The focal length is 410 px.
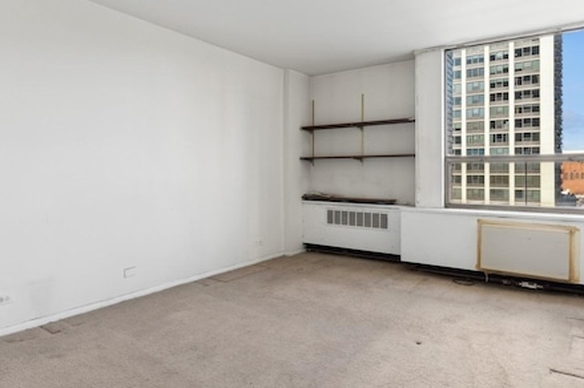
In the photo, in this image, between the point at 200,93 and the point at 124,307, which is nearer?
the point at 124,307

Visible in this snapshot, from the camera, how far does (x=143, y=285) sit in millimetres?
4035

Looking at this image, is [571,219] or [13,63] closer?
[13,63]

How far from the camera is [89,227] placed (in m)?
3.54

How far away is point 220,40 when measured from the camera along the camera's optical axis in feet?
15.2

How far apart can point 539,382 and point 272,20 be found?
362 cm

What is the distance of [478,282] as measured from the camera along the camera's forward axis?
15.7 ft

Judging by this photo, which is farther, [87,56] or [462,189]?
[462,189]

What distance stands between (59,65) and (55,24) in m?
0.34

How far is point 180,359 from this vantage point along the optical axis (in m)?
2.70

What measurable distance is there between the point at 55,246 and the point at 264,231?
9.48 feet

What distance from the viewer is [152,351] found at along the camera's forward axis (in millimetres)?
2807

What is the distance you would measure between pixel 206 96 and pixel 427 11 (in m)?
2.51

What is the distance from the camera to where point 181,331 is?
316cm

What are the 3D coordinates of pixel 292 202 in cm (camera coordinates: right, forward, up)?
(-2, 616, -12)

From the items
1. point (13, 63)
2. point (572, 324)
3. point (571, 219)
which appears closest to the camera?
point (13, 63)

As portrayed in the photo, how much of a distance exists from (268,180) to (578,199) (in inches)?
142

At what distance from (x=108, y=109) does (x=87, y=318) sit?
6.09 feet

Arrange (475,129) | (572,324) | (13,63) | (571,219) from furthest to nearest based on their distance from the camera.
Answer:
(475,129), (571,219), (572,324), (13,63)

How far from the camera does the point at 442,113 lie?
5.12 metres

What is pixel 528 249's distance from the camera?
4.47 m

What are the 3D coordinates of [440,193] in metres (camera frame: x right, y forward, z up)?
(1.83, 5.17, 0.02)

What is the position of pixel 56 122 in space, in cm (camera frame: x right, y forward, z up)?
(-197, 326, 60)
